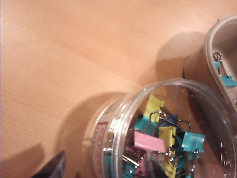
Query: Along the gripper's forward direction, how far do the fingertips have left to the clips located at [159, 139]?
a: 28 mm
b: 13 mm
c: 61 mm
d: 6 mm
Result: a
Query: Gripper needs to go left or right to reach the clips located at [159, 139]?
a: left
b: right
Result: b
